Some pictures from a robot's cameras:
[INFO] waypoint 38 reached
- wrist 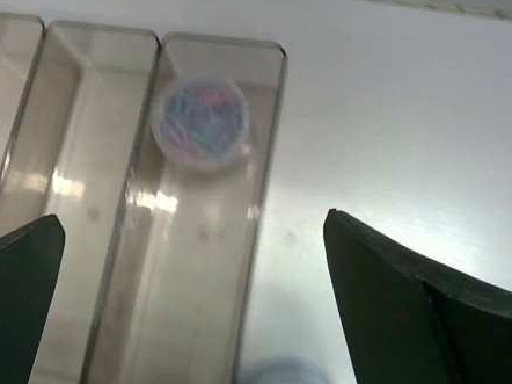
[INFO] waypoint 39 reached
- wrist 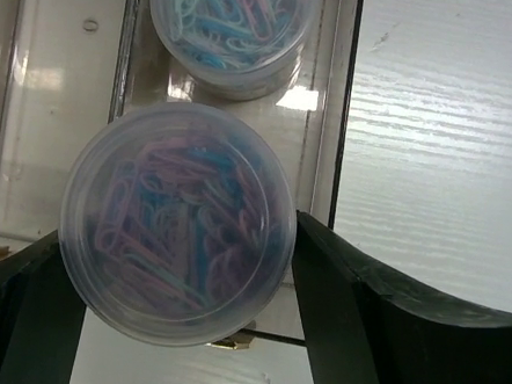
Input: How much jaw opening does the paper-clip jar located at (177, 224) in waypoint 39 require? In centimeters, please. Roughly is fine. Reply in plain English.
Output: Edge to edge, the paper-clip jar located at (177, 224) in waypoint 39 spans 6cm.
